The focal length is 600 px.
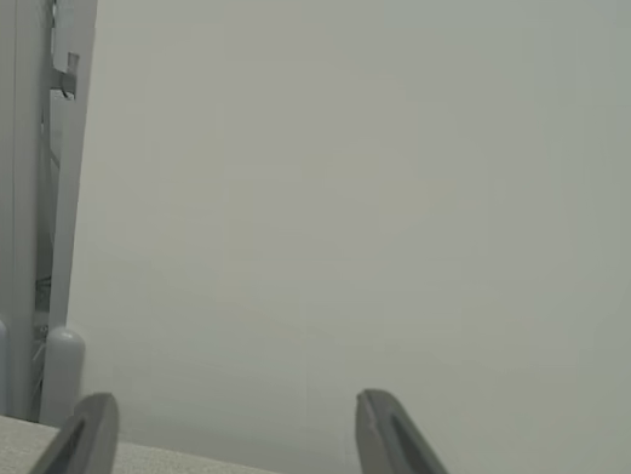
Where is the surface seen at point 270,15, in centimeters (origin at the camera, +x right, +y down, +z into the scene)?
(-3.3, -15.3, 43.5)

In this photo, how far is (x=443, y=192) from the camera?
494 mm

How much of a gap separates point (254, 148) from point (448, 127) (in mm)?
145

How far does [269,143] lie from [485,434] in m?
0.36

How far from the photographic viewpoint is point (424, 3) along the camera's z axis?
17.11 inches

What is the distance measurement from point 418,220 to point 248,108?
0.16m

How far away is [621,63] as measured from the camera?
455 mm

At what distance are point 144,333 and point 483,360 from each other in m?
0.32

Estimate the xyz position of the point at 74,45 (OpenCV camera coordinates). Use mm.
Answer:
(-179, -142, 439)

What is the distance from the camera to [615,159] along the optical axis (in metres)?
0.48

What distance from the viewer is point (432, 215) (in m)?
0.50

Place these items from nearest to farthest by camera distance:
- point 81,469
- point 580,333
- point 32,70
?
1. point 81,469
2. point 32,70
3. point 580,333

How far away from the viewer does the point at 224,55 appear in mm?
446

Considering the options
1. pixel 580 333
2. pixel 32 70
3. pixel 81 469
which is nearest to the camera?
pixel 81 469

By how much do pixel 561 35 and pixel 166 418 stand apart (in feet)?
1.60

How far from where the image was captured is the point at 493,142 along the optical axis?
1.569 ft

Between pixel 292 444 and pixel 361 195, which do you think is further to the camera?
pixel 292 444

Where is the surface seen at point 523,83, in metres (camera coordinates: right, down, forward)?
(0.143, -0.106, 0.460)

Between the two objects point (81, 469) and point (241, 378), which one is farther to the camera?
point (241, 378)

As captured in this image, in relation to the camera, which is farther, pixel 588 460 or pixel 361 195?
pixel 588 460

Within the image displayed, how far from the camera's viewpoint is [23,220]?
50.1cm

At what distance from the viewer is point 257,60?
17.64 inches

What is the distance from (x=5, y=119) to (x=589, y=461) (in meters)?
0.64
